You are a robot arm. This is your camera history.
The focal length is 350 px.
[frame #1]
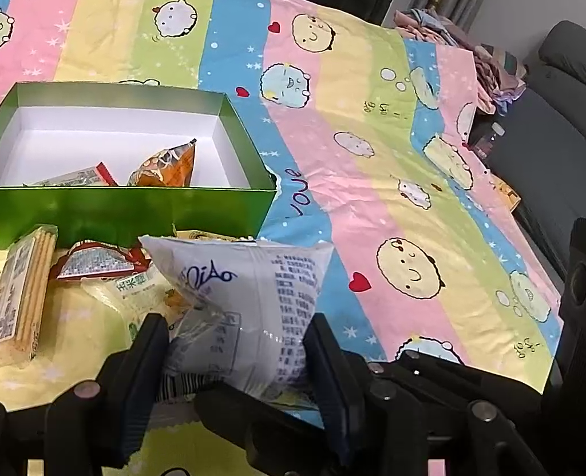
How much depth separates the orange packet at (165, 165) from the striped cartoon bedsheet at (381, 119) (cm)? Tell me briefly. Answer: That's about 42.7 centimeters.
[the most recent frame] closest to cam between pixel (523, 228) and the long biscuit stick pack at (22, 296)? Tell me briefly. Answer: The long biscuit stick pack at (22, 296) is the nearer one.
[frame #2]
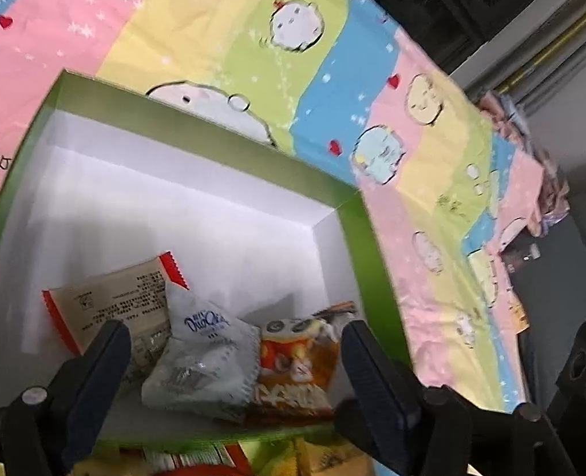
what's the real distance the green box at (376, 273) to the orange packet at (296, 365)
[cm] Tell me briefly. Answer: 12.7 centimeters or so.
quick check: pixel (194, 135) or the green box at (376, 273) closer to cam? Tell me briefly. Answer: The nearer one is pixel (194, 135).
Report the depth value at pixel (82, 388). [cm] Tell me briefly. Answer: That's 6.7 centimeters.
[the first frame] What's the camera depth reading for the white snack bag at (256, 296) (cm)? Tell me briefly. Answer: 10.0 centimeters.
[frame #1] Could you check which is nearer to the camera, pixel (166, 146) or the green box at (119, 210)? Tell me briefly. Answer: The closer one is the green box at (119, 210).
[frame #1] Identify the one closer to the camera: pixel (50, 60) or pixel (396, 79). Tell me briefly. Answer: pixel (50, 60)
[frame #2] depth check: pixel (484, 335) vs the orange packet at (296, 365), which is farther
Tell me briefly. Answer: It would be pixel (484, 335).
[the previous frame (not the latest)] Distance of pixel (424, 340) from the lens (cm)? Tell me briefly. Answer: Maybe 33.7 centimeters.
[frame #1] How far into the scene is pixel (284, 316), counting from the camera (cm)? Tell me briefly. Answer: Close to 10.2 centimeters.
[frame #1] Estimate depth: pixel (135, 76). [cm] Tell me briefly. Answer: Looks like 49.4 centimeters.
